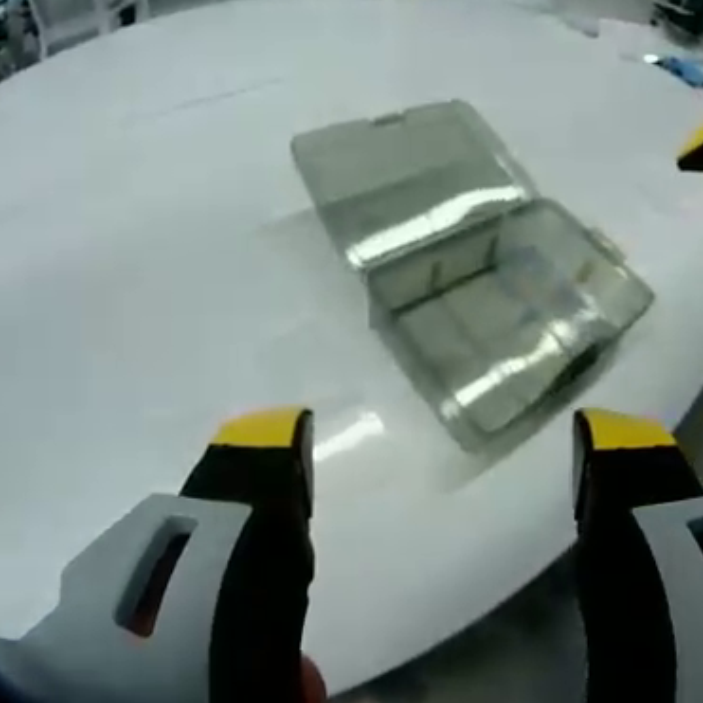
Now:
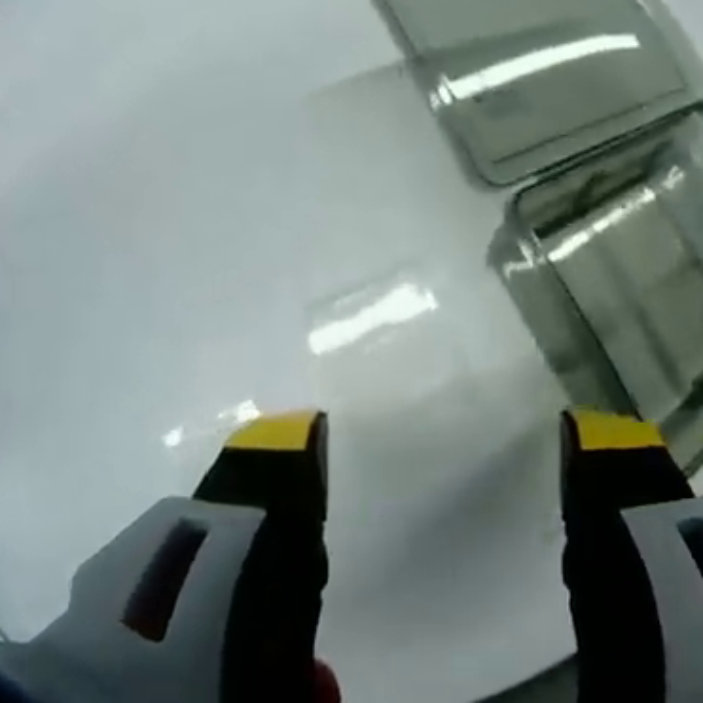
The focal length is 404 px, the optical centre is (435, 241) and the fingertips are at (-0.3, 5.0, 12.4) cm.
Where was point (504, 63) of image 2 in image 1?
[378, 203]
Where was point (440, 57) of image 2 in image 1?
[337, 207]
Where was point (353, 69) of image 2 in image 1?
[281, 212]
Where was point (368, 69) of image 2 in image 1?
[291, 213]
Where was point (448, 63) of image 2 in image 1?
[343, 211]
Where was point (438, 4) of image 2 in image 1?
[337, 168]
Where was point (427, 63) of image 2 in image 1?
[328, 212]
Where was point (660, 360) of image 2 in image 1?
[502, 384]
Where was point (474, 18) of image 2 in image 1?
[359, 176]
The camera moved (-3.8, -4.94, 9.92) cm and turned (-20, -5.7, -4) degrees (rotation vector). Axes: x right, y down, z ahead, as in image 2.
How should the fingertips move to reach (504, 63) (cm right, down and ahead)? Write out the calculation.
Same point in image 1: (378, 203)
Lens distortion: too large to triangulate
Depth by eye ≈ 15.6 cm
Right of the camera ≈ 2.9 cm
Down from the camera ≈ -7.5 cm
From the fingertips = (right, down, depth) - fingertips = (2.9, -7.5, 15.6) - (-0.3, 5.0, 12.4) = (3.2, -12.5, 3.2) cm
Between the fingers? no
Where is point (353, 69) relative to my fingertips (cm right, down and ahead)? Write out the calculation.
Same point in image 1: (281, 212)
Lens distortion: too large to triangulate
Depth by eye ≈ 20.5 cm
Right of the camera ≈ -4.5 cm
Down from the camera ≈ -9.5 cm
From the fingertips = (right, down, depth) - fingertips = (-4.5, -9.5, 20.5) - (-0.3, 5.0, 12.4) = (-4.2, -14.5, 8.1) cm
Between the fingers? no
